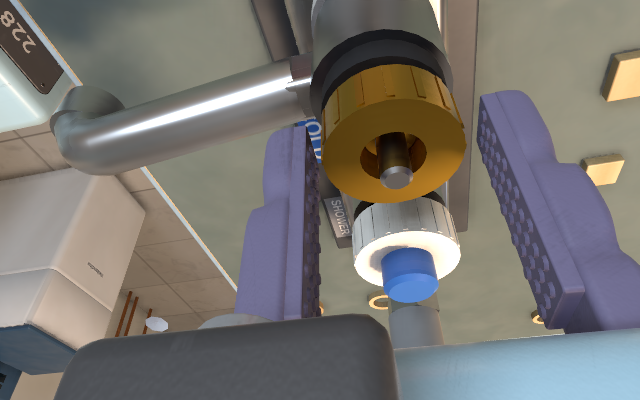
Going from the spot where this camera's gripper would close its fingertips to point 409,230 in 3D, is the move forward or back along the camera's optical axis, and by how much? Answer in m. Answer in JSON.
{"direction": "forward", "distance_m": 0.046}

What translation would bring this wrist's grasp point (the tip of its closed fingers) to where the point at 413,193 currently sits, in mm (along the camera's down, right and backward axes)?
(13, 27, -1)

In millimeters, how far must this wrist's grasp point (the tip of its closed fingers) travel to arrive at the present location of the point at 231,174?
178

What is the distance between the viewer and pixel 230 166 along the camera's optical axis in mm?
280

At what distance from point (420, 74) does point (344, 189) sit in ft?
0.117

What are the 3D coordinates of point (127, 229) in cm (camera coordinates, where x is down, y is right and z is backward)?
(10.8, -70.6, -156.0)

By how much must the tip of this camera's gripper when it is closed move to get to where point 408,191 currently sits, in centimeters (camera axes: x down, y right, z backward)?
(1.3, 2.6, 0.0)

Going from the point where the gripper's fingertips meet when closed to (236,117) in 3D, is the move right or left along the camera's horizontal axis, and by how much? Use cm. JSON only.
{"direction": "left", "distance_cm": 2.5}

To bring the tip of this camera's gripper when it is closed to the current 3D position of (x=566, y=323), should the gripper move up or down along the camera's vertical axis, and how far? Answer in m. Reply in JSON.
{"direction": "down", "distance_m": 0.038}

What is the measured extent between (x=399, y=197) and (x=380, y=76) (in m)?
0.035

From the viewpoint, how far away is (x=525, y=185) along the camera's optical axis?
0.278 feet

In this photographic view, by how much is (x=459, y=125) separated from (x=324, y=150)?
0.033 metres

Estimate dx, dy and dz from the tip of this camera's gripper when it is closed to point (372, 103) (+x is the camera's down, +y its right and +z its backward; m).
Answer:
(-0.007, 0.013, 0.022)

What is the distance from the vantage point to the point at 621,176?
0.953 ft

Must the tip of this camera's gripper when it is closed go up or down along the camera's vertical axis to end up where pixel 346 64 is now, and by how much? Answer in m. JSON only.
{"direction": "up", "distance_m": 0.021}

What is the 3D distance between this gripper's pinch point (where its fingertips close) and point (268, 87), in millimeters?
29

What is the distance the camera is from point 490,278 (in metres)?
0.392

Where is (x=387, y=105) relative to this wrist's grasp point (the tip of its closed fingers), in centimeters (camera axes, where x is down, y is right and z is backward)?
(-0.6, 1.7, 2.2)

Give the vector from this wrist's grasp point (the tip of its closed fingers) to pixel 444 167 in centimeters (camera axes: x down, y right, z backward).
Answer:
(0.7, 3.4, 0.7)

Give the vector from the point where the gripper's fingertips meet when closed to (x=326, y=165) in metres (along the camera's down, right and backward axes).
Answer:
(0.006, 0.003, 0.008)
